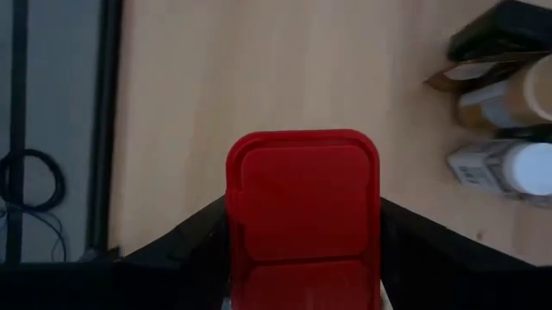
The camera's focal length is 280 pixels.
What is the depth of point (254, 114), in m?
0.36
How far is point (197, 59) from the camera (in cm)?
36.2
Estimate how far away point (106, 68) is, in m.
0.36
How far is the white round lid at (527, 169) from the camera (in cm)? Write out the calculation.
Physical size ≈ 4.3 cm
Edge pixels: (527, 144), (527, 193)
Size in the image = 193 - 144 = 49 px
Depth = focal length * physical size / size in the image = 280 * 4.3 / 49 = 24.6 cm
